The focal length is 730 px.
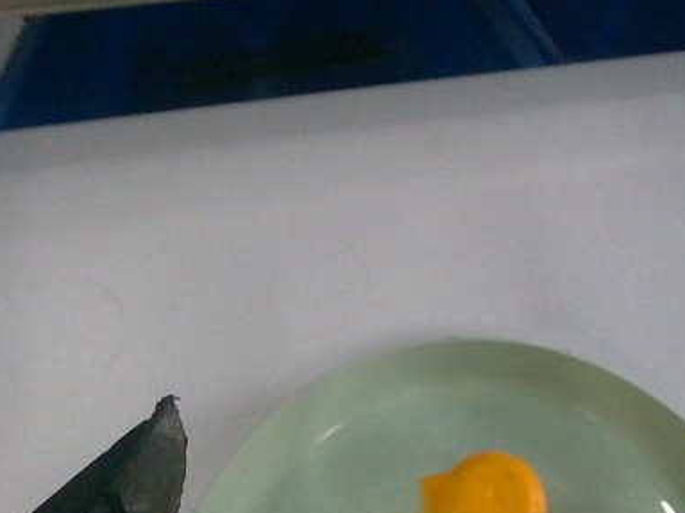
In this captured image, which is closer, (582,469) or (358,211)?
(582,469)

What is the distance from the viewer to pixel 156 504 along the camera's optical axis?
94mm

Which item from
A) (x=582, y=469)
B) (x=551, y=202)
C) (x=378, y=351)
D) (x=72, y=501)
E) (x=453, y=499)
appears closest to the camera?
(x=72, y=501)

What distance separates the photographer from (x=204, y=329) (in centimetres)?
28.2

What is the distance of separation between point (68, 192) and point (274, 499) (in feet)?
0.598

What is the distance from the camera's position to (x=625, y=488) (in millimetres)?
225

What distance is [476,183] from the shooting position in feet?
1.076

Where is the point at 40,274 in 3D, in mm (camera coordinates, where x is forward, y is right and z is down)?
(308, -123, 8)

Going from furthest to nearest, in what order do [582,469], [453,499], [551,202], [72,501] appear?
[551,202] → [582,469] → [453,499] → [72,501]

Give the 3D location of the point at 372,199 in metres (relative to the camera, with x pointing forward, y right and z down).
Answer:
(0.324, 0.014, -0.025)

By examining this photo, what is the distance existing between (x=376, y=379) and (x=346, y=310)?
0.043 m

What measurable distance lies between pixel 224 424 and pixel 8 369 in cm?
8.8

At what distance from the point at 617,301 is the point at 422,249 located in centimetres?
8.3

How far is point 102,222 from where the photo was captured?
0.324 metres

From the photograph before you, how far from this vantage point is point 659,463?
0.226 metres

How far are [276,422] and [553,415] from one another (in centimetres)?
9.5

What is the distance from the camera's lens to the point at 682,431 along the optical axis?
224 mm

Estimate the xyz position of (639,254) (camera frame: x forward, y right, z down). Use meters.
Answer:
(0.297, 0.126, -0.001)

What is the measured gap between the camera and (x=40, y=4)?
0.290 m

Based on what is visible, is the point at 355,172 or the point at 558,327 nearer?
the point at 558,327

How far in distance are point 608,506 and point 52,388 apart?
20.0cm

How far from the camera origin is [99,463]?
8.8 centimetres

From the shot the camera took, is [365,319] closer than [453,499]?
No
